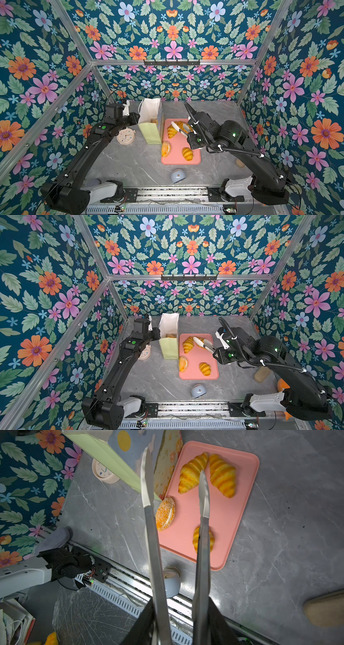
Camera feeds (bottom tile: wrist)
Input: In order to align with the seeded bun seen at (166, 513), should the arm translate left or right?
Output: left
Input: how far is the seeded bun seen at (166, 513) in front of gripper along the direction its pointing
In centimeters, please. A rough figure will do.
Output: 32 cm
